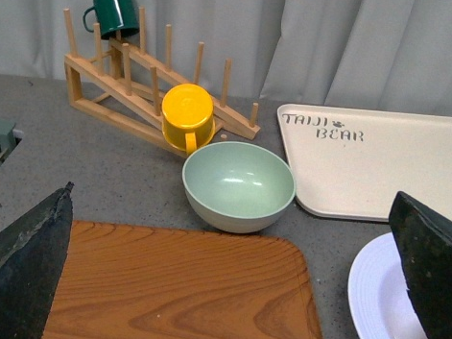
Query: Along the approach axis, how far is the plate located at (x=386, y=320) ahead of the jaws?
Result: 5.7 in
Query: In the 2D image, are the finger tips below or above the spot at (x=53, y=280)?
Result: above
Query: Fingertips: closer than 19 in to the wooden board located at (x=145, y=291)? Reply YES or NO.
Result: YES
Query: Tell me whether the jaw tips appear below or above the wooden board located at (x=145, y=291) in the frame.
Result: above
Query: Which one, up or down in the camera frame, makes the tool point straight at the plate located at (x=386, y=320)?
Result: down
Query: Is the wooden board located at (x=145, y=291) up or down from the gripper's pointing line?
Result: down
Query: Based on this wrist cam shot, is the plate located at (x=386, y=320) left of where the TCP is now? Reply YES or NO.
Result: NO
